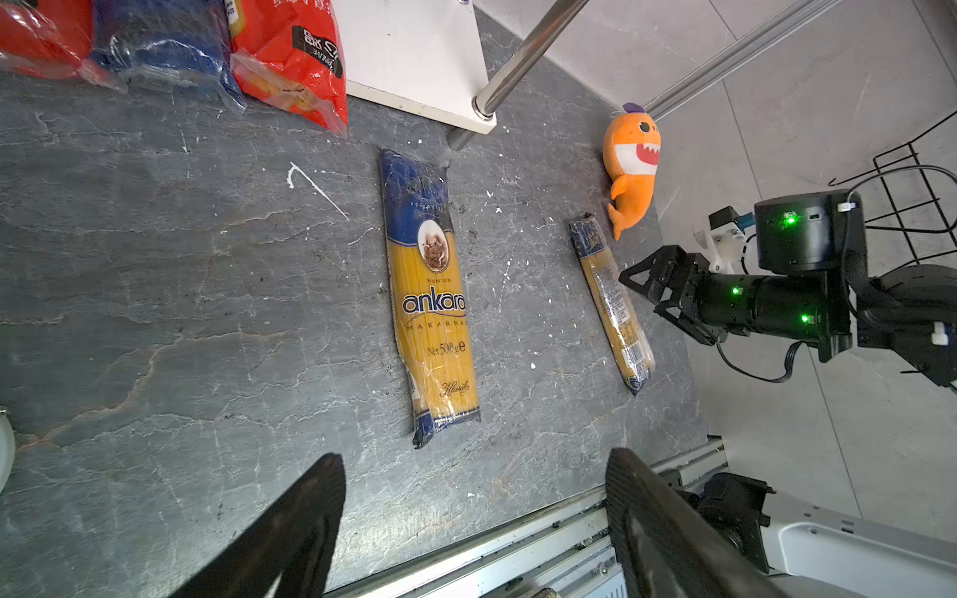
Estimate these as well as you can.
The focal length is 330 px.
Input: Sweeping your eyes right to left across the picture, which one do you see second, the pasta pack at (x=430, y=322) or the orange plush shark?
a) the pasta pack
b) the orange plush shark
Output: a) the pasta pack
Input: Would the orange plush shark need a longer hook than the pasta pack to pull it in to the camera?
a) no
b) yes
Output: b) yes
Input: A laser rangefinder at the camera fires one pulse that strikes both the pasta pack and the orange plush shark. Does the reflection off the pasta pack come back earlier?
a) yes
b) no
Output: a) yes
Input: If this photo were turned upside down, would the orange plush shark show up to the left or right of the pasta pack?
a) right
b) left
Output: b) left
